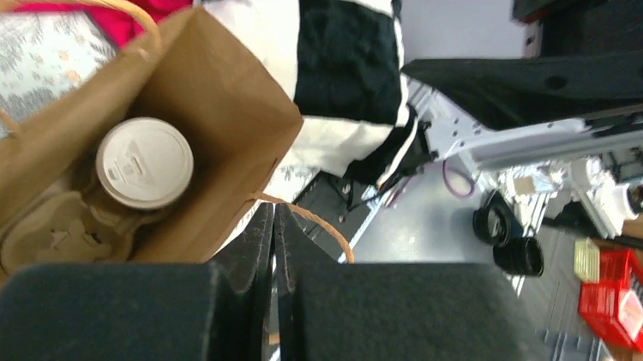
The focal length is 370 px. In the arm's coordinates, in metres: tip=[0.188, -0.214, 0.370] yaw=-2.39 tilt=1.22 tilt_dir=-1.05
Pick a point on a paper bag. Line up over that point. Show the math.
Paper bag: pixel (189, 80)
Spot straight below the gripper: (126, 241)
Gap right in the image ≈ 0.009 m
Gap up in the image ≈ 0.130 m
Image right, in the arm's axes = (cos(yaw), sin(yaw)) = (cos(-2.39), sin(-2.39)) = (-0.731, -0.683)
Image up, in the arm's axes = (-sin(yaw), cos(yaw)) = (0.683, -0.731)
Move = gap right · image right + gap up · image up = 0.009 · (-0.731, -0.683) + 0.130 · (0.683, -0.731) = (0.082, -0.101) m
New position = tip + move = (0.188, -0.214) + (0.082, -0.101) = (0.270, -0.315) m
Length of the move = √(0.082² + (-0.101)²) = 0.130 m
Lined up before the move (within 0.02 m)? 0.130 ≥ 0.02, so no
